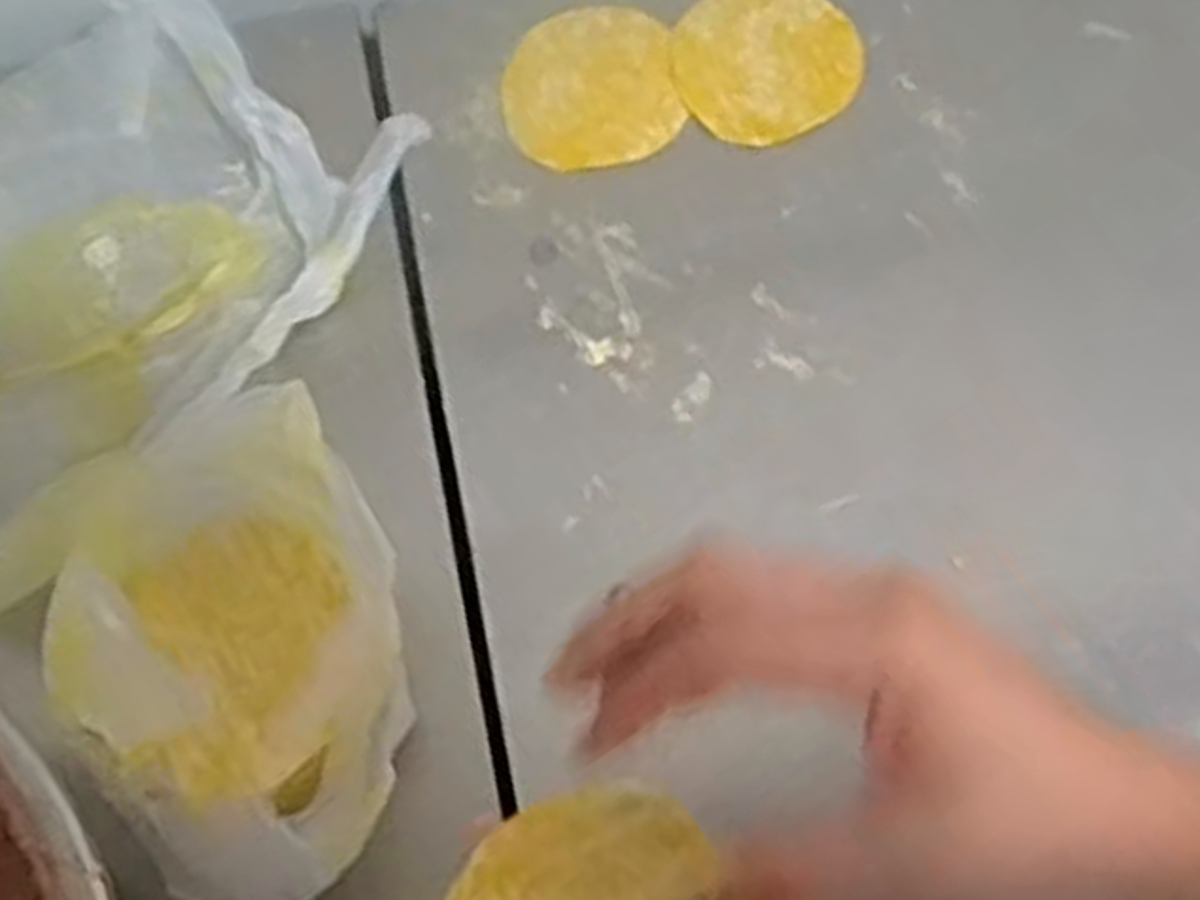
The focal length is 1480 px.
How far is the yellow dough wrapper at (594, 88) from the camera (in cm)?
62.9
